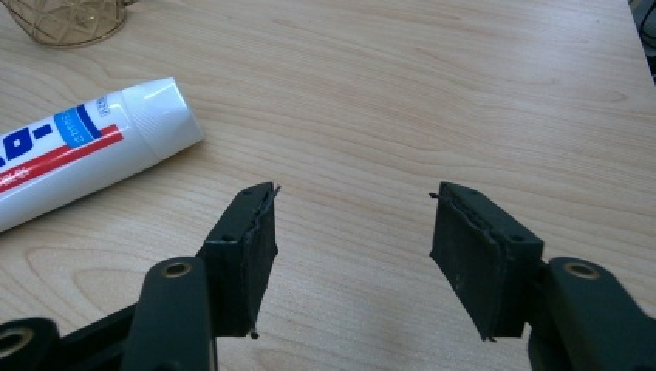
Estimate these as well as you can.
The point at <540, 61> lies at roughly 24cm from the camera.
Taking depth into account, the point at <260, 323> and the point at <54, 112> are 19cm apart.
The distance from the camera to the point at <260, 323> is 14cm.
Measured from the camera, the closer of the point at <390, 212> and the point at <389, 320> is the point at <389, 320>.
